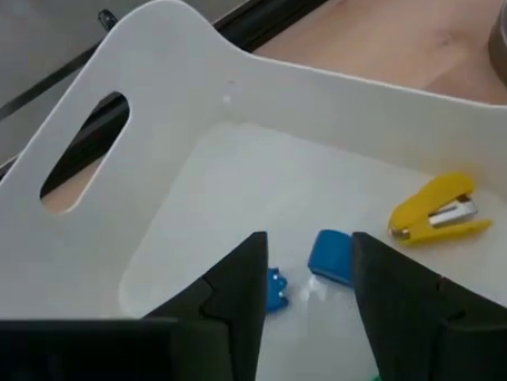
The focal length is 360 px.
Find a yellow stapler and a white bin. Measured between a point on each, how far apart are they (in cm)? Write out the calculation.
Yellow stapler: pixel (428, 220), depth ≈ 15.3 cm
White bin: pixel (285, 148), depth ≈ 19.7 cm
Difference across the image ≈ 6.9 cm
Depth difference = 19.7 - 15.3 = 4.4 cm
Distance = √(difference across the image² + depth difference²) = √(6.9² + 4.4²) = 8.2 cm
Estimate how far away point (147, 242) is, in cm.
19.1
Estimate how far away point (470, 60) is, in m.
0.200
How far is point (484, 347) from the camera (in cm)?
4.9
